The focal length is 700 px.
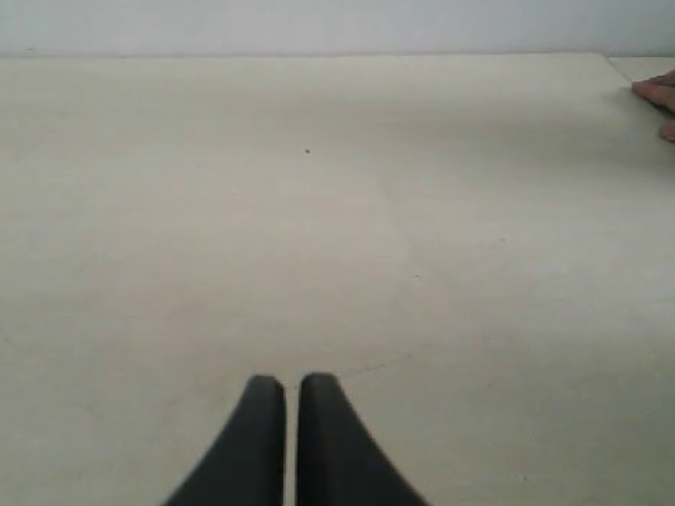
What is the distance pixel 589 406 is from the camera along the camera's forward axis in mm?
333

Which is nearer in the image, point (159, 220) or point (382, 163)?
point (159, 220)

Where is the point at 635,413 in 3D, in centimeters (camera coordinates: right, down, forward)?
(13.4, 7.3, 33.1)

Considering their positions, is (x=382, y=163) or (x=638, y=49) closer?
(x=382, y=163)

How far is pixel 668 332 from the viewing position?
0.377 meters

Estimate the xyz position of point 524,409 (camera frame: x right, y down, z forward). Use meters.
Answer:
(0.084, 0.071, 0.329)

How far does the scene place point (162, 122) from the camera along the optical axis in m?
0.541

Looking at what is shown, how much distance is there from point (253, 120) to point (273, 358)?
26.0cm

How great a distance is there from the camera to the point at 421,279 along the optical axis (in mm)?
401

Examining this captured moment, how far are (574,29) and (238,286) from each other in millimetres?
466

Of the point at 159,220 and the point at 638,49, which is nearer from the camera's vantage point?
the point at 159,220

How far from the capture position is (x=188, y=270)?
395 millimetres

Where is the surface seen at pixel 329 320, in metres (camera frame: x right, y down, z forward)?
(-0.004, 0.036, 0.369)

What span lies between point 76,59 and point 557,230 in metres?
0.448

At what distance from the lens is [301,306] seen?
377 mm

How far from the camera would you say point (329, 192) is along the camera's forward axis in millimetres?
470

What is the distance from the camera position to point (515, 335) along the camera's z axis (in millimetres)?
368

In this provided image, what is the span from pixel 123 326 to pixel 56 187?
15.1 cm

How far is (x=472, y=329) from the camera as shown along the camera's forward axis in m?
0.370

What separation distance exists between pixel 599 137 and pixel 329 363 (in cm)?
32.3

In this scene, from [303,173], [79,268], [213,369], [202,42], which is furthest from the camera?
[202,42]

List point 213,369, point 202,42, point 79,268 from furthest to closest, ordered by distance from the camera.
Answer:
1. point 202,42
2. point 79,268
3. point 213,369

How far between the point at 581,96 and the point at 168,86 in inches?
13.83
